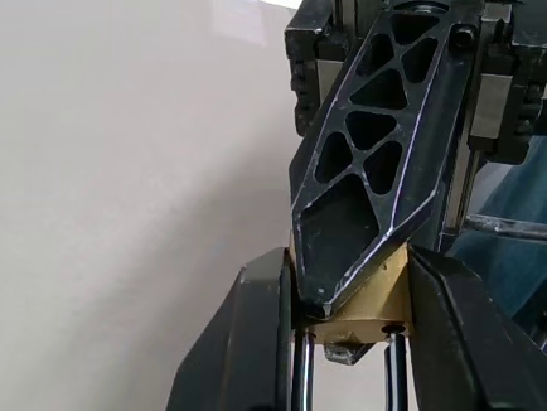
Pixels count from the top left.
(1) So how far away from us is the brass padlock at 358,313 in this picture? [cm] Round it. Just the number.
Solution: 9
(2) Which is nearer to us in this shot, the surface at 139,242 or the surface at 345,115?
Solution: surface at 345,115
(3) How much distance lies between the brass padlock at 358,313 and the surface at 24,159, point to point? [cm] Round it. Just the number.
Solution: 27
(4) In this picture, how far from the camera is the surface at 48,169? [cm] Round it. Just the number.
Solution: 30
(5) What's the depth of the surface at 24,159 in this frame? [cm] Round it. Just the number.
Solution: 30
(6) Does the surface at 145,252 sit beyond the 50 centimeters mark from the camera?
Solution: No.
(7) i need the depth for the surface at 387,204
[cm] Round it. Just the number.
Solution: 8
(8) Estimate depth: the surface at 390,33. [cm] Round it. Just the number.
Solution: 11
